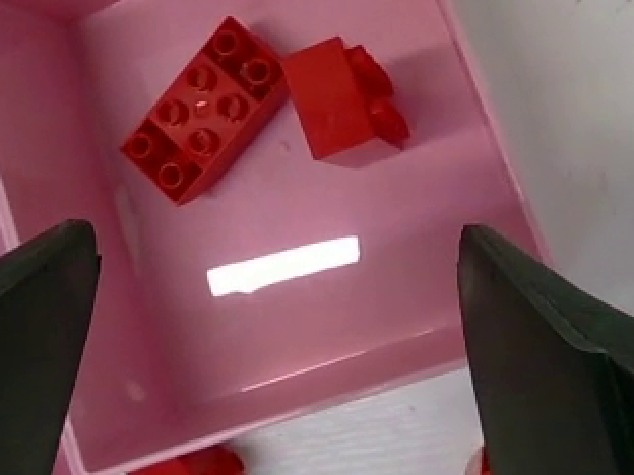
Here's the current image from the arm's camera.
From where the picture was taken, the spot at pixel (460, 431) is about 11.3 in away.
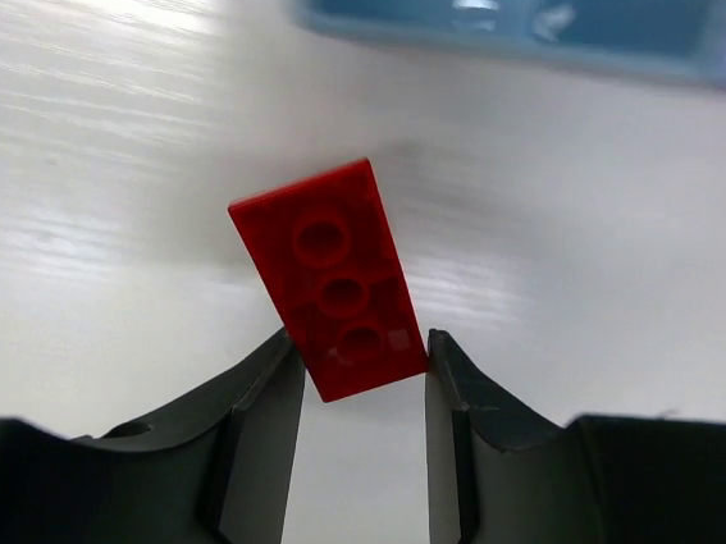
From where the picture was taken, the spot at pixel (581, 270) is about 7.6 in away.
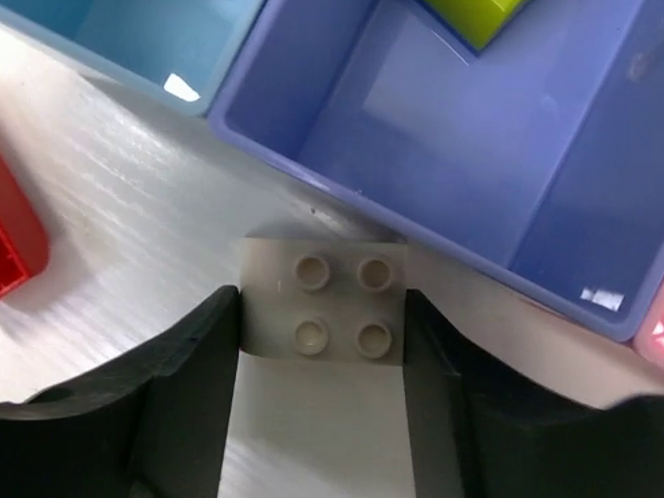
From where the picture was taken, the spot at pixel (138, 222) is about 6.1 in away.
